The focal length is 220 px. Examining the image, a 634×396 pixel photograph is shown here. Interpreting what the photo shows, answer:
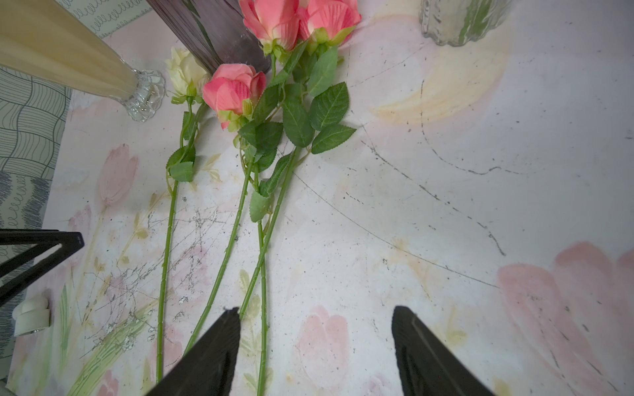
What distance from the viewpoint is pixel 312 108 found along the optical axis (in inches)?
10.08

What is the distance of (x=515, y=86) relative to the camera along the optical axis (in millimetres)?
194

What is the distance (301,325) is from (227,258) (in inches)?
4.65

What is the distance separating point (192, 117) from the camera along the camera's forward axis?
12.93 inches

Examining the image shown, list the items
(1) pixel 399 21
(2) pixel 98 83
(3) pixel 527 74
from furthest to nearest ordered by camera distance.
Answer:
(2) pixel 98 83 > (1) pixel 399 21 > (3) pixel 527 74

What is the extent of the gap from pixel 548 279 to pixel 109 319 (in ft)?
1.76

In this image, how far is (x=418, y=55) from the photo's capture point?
232 mm

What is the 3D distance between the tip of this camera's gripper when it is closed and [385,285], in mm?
131

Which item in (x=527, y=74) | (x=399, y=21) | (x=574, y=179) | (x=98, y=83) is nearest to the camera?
(x=574, y=179)

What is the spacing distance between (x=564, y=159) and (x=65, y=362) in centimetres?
69.2

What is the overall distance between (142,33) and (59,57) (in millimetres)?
244

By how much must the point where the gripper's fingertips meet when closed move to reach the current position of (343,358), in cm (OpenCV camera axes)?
(2.7, 9.3, 11.2)

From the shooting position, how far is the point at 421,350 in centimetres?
7.0

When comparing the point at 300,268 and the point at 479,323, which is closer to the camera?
the point at 479,323

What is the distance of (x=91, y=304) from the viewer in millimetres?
366

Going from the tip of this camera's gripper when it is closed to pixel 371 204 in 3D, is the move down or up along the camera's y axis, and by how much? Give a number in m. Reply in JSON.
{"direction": "up", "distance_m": 0.040}

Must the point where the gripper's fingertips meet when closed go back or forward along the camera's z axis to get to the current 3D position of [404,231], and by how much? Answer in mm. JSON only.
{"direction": "forward", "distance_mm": 111}

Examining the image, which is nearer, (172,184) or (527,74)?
(527,74)

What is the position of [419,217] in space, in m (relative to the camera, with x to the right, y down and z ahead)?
(0.097, 0.020, 0.204)

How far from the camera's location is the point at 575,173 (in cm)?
16.9

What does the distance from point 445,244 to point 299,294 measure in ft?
0.48

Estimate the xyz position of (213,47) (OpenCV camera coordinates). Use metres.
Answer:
(-0.116, -0.157, 0.256)

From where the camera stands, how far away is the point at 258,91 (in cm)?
27.3

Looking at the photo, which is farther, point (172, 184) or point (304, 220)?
point (172, 184)

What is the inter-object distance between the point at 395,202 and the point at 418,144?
0.187ft

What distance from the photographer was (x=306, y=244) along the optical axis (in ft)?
0.79

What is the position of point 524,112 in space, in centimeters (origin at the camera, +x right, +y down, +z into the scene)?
(17.9, -6.4, 18.7)
